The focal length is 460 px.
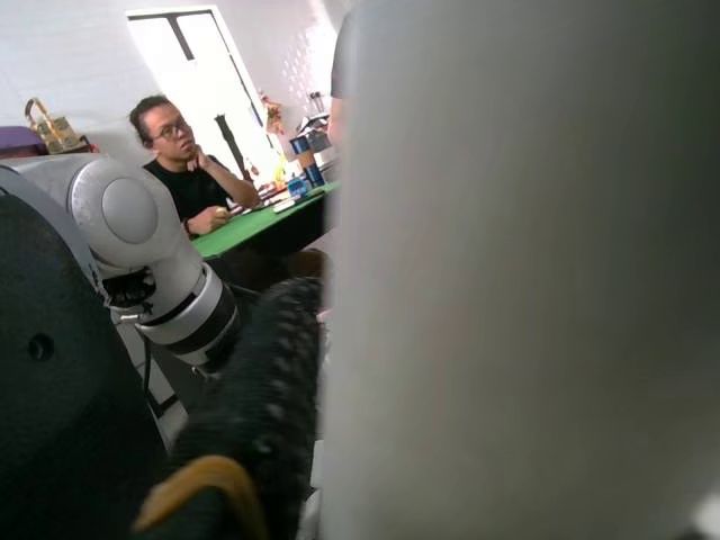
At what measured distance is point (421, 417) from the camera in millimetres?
65

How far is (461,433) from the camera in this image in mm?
63

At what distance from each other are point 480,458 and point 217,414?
3.8cm

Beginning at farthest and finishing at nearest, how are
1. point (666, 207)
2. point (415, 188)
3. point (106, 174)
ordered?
point (106, 174)
point (415, 188)
point (666, 207)

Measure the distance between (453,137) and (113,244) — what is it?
9.46 inches

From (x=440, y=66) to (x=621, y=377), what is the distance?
0.057 meters

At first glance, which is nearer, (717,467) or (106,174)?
(717,467)

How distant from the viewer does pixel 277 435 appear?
6.2 cm

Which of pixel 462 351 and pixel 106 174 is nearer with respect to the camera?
pixel 462 351

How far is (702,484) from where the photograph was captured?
2.74 inches

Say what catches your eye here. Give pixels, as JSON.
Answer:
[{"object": "green-topped desk", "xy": [252, 222]}, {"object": "seated person", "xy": [186, 158]}]

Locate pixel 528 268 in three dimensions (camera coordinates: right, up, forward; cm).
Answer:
(2.2, 0.0, 6.0)

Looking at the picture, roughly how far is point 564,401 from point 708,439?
2.3 cm

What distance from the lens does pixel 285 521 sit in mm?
62

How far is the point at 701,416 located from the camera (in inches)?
2.55

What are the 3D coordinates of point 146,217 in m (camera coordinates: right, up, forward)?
(-0.128, 0.029, 0.273)

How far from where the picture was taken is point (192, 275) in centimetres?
30.4

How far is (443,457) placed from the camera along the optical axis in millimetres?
65
